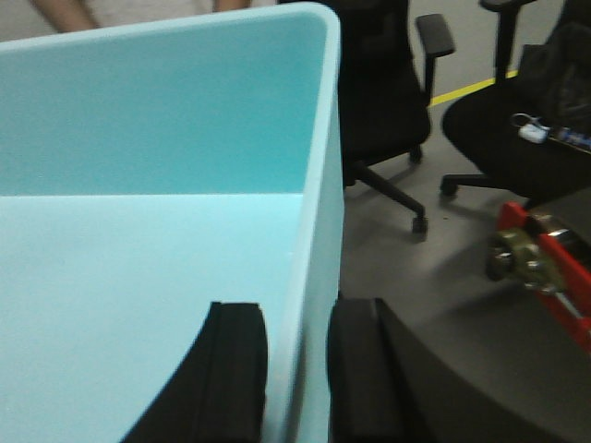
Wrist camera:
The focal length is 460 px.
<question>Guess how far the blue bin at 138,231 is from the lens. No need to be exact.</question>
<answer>0.28 metres</answer>
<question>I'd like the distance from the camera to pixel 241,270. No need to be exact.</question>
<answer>0.26 metres</answer>
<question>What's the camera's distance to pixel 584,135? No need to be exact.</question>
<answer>1.05 metres</answer>
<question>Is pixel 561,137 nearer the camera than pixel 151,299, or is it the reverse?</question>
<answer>Pixel 151,299</answer>
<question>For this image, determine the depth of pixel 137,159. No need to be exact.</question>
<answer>0.27 metres</answer>
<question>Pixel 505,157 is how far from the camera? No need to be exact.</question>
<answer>1.15 metres</answer>
